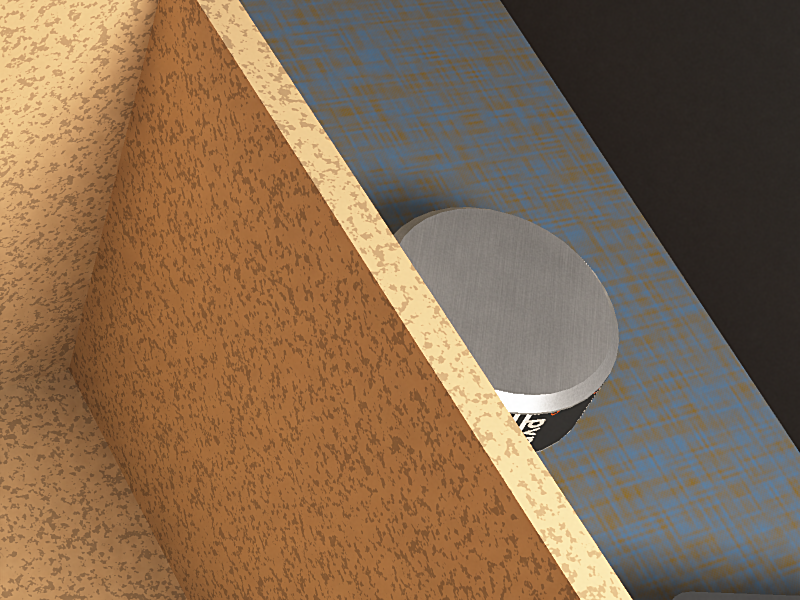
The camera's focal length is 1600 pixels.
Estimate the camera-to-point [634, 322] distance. Maybe 584 mm.
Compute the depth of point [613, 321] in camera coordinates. Looks like 533 mm.
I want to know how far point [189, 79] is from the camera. I'd estimate 377 mm.
